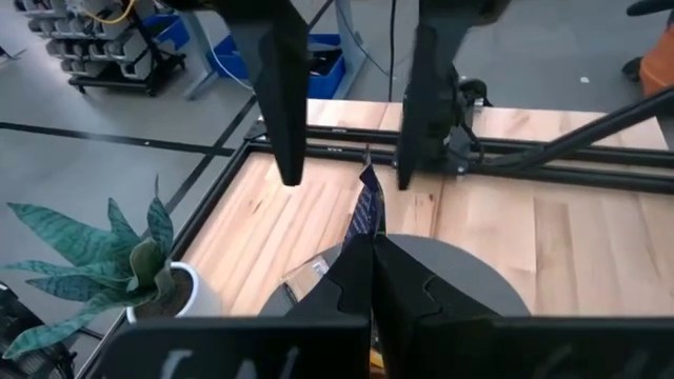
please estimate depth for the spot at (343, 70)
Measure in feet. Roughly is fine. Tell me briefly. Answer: 8 ft, roughly.
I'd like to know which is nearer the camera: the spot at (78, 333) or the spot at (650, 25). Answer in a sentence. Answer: The spot at (78, 333) is closer to the camera.
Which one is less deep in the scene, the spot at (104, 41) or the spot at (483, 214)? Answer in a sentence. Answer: The spot at (483, 214) sits closer.
